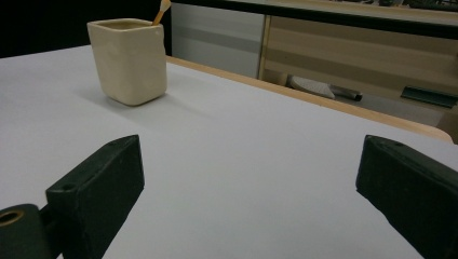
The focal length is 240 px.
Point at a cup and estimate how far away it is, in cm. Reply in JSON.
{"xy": [126, 40], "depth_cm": 29.1}
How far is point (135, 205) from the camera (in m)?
0.195
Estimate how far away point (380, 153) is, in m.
0.074
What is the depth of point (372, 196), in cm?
8.1
